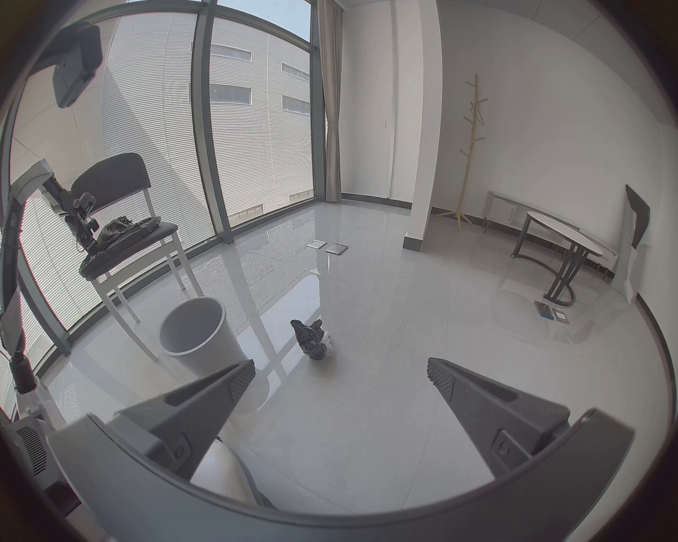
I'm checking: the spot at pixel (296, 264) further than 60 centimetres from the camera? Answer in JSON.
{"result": true}

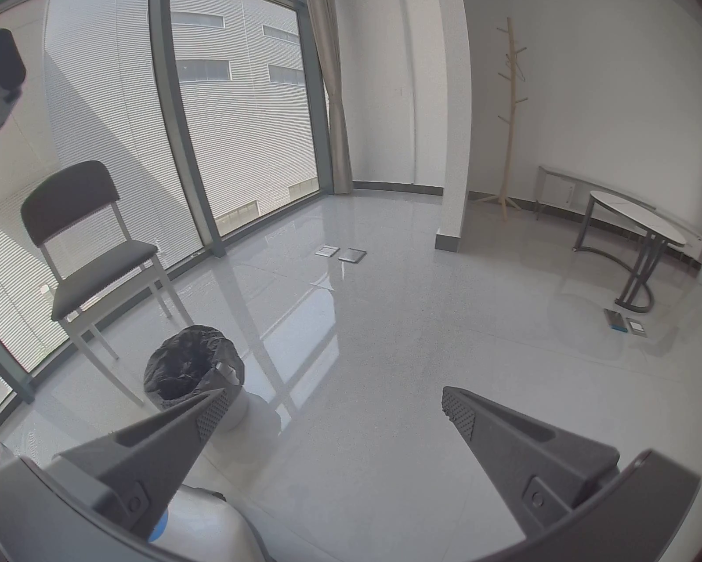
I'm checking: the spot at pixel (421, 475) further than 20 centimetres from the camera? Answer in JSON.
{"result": true}

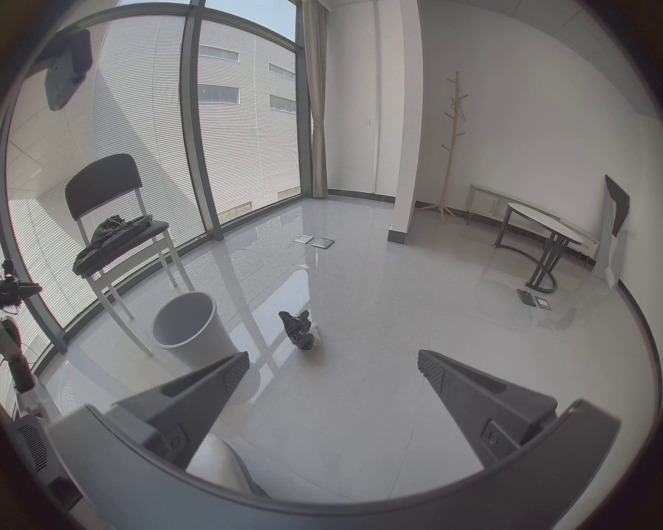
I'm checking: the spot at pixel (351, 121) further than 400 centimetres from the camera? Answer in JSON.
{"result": false}

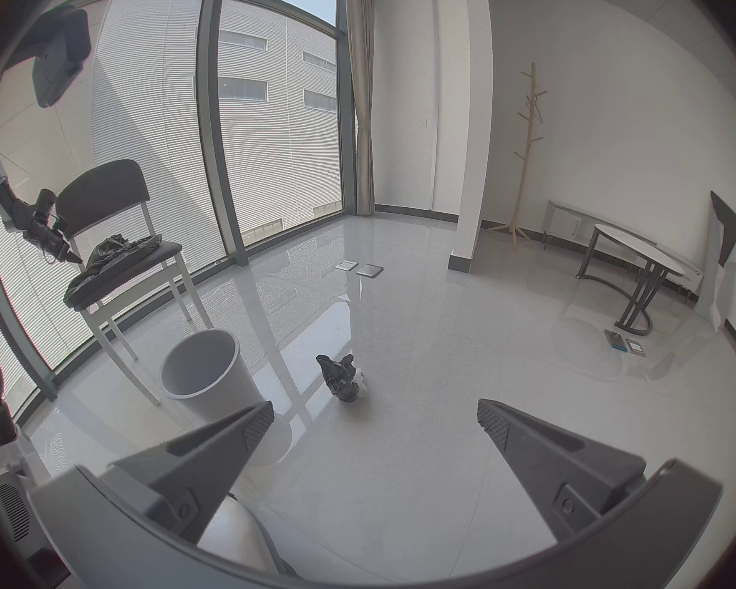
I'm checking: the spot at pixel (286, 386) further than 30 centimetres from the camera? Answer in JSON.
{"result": true}

